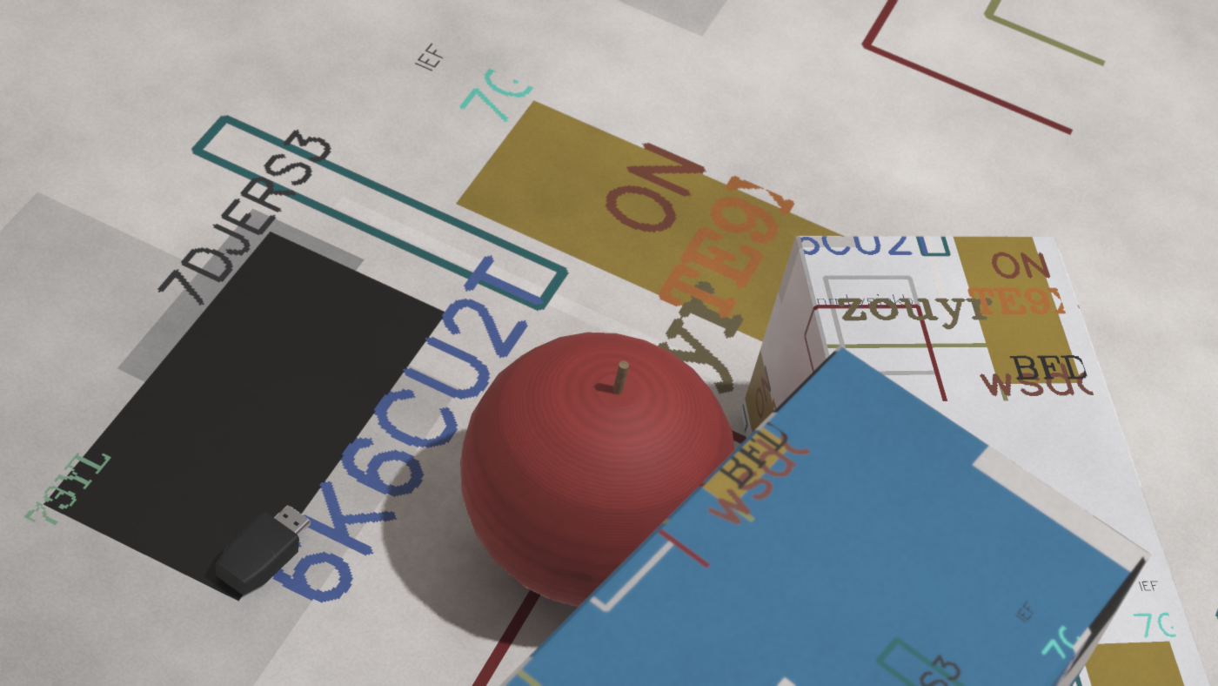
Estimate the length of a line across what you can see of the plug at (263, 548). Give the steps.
True span ~ 1.4 cm
Opposite edges: (244, 528), (281, 567)
Span in pixels = sqrt((281 - 244)**2 + (567 - 528)**2) = 54 px
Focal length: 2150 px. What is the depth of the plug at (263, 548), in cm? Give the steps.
Distance from the camera = focal length * true span / span in pixels = 2150 * 1.4 / 54 = 55.7 cm
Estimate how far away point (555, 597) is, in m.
0.540
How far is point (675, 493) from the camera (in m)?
0.524
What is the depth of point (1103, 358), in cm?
64.9
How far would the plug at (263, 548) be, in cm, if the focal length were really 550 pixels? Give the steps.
Distance from the camera = focal length * true span / span in pixels = 550 * 1.4 / 54 = 14.3 cm
